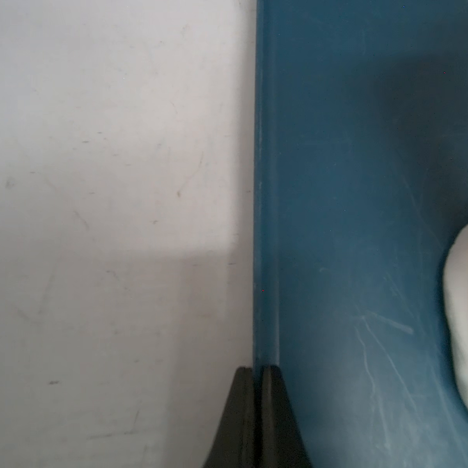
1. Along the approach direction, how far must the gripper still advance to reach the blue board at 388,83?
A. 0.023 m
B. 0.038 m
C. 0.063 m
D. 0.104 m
C. 0.063 m
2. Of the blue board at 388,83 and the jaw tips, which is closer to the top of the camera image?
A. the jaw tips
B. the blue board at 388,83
B. the blue board at 388,83
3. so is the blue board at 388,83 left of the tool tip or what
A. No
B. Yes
A. No
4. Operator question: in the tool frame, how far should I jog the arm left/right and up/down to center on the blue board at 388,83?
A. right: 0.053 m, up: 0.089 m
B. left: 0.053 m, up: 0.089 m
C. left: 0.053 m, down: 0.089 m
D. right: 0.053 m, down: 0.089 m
A. right: 0.053 m, up: 0.089 m
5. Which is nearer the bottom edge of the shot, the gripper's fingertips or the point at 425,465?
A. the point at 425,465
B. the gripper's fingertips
A. the point at 425,465
